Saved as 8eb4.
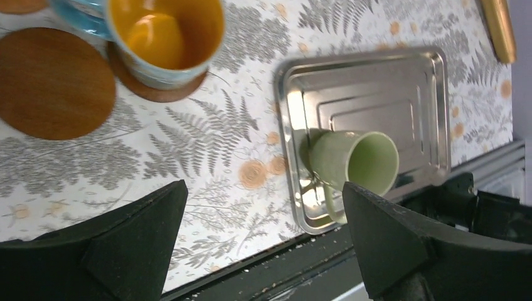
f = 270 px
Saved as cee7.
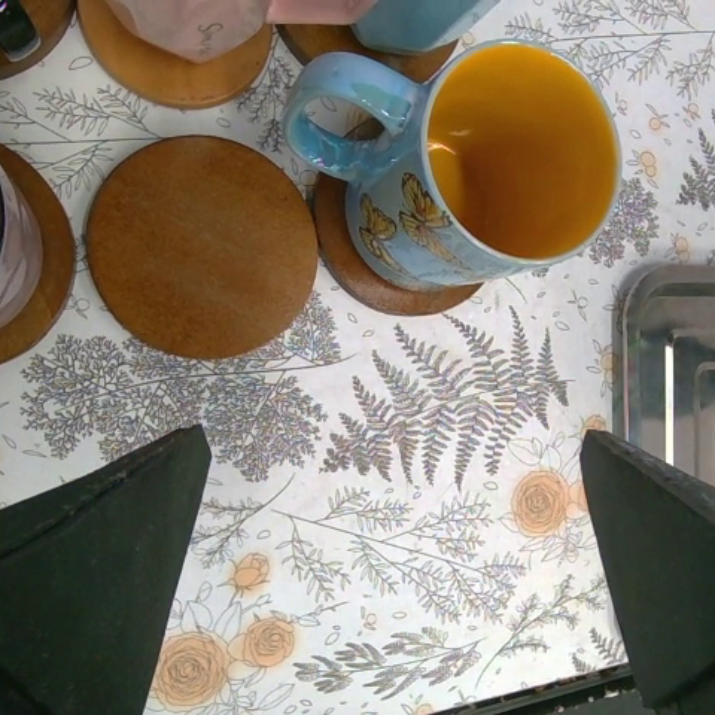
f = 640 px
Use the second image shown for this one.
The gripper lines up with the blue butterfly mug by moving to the right.
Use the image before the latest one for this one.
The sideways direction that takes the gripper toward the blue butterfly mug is left.
